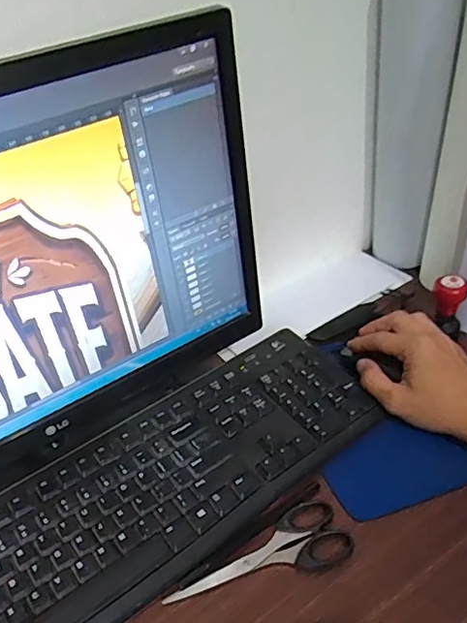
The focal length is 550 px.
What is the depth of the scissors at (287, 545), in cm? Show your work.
Edge pixels: (165, 606), (323, 501)
True size across the line of sight ≈ 15.1 cm
Apparent size = sqrt((323 - 165)^2 + (606 - 501)^2) = 190 px
Distance from the camera = focal length * true size / apparent size = 550 * 15.1 / 190 = 43.7 cm
